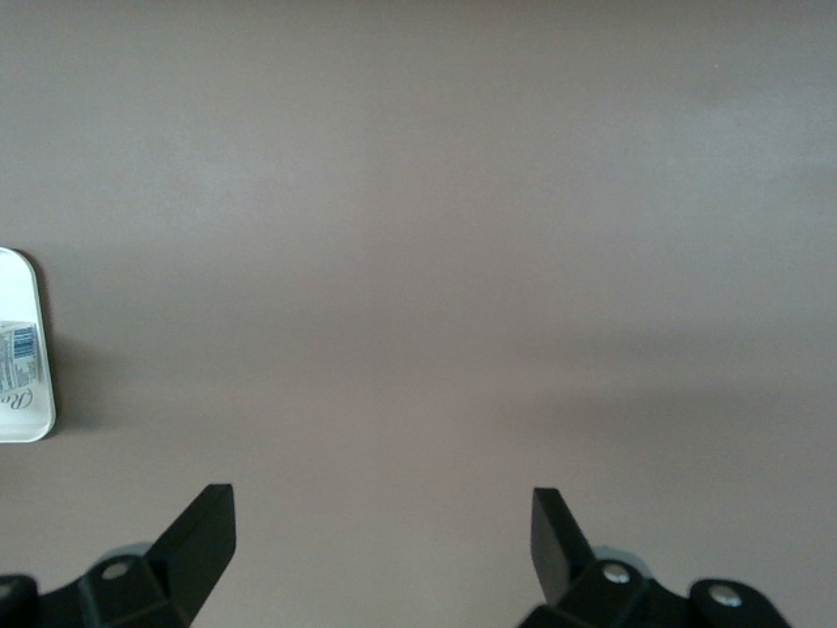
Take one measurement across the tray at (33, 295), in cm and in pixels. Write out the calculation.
Physical size ≈ 20.9 cm
Edge pixels: (28, 259), (28, 442)
Size in pixels = 442 - 259 = 183 px
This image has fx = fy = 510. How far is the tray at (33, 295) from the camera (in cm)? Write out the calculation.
Distance = focal length × physical size / size in pixels = 510 × 20.9 / 183 = 58.2 cm
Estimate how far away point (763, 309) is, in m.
0.533
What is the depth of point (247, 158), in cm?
52.4
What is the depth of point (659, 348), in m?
0.543
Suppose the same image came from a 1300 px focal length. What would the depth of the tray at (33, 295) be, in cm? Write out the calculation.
Distance = focal length × physical size / size in pixels = 1300 × 20.9 / 183 = 148.5 cm
